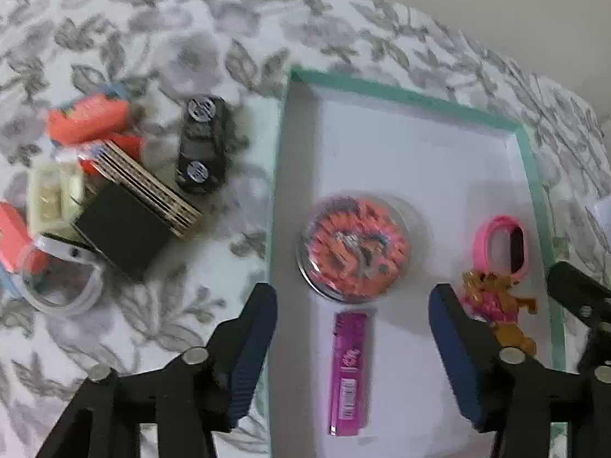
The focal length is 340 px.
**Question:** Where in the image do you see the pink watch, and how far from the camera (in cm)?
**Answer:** column 500, row 244, 27 cm

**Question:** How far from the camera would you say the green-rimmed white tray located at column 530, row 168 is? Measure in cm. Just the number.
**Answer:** 29

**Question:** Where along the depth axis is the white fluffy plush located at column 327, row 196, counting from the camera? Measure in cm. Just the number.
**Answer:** no white fluffy plush in this image

